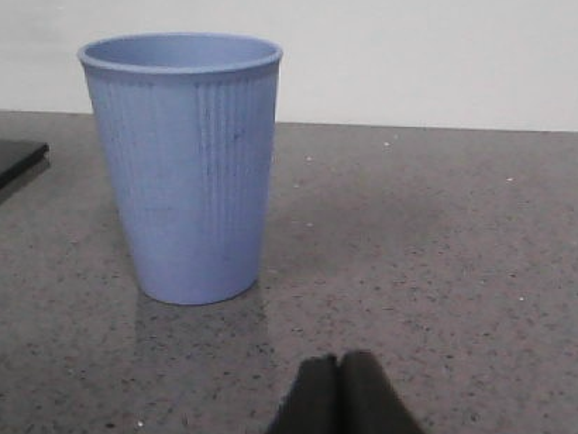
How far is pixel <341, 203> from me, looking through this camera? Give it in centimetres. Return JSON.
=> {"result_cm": 42.1}
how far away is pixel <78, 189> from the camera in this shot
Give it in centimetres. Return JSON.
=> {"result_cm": 44.5}
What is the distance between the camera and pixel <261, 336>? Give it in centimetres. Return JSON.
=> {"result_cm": 28.6}
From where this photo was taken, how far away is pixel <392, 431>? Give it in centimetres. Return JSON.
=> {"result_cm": 8.2}
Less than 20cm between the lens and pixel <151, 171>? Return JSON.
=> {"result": false}
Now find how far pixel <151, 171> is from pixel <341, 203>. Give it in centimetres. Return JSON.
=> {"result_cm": 17.0}
